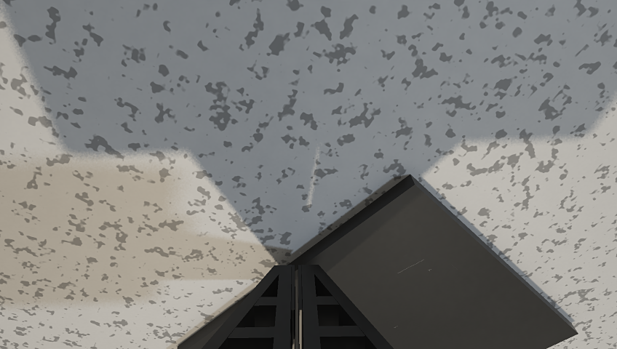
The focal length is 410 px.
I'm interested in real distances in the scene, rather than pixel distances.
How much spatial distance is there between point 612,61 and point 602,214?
0.151 ft

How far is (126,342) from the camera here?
0.425 feet

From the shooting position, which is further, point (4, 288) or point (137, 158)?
point (4, 288)

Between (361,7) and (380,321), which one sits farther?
(380,321)

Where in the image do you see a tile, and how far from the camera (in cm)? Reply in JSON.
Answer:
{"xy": [425, 280], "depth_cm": 11.5}

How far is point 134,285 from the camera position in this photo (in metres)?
0.11

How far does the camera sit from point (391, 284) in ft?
0.38

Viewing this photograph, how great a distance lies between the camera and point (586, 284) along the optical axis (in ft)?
0.42

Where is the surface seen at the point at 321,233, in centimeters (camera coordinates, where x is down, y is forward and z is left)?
(1.5, 10.7, -0.4)

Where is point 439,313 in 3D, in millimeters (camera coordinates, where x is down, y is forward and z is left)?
(42, 125, -40)

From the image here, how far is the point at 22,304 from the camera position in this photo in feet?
0.38

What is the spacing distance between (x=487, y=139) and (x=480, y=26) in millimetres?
27

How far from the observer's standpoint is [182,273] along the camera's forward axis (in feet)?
0.37

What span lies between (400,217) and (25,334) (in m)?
0.12

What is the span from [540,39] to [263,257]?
0.267 ft

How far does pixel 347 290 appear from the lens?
11.5 centimetres

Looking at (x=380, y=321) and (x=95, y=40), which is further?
(x=380, y=321)

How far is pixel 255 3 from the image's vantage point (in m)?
0.07
